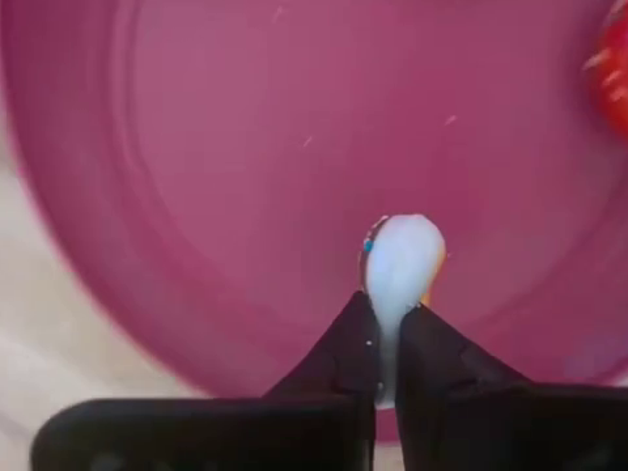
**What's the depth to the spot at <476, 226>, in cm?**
12.5 cm

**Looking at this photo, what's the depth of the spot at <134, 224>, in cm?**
14.8 cm

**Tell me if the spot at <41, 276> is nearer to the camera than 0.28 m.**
yes

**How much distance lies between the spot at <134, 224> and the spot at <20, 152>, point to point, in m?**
0.037 m

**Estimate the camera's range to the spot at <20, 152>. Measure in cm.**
12.7 cm

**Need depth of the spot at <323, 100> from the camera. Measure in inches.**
4.9 in

